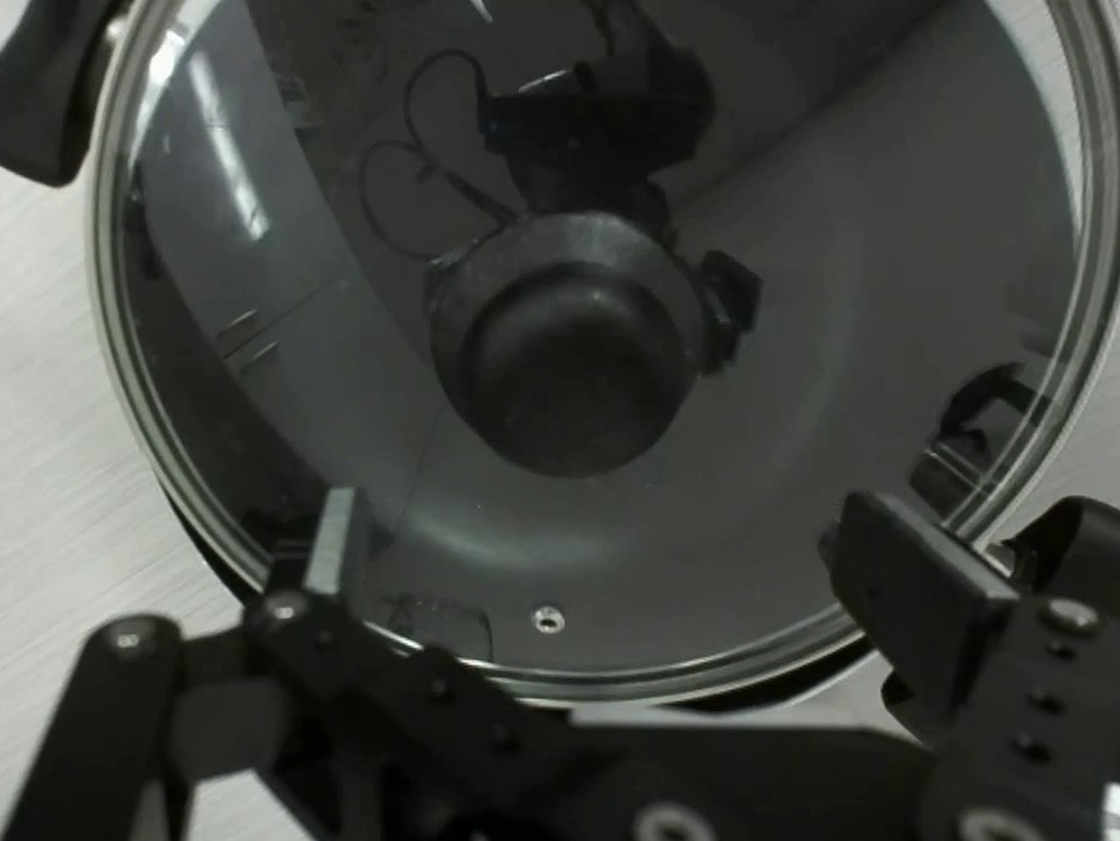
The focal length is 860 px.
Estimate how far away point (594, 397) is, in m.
0.169
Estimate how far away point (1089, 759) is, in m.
0.084
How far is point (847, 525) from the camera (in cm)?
15.6
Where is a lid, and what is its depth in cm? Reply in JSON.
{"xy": [600, 276], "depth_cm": 17.1}
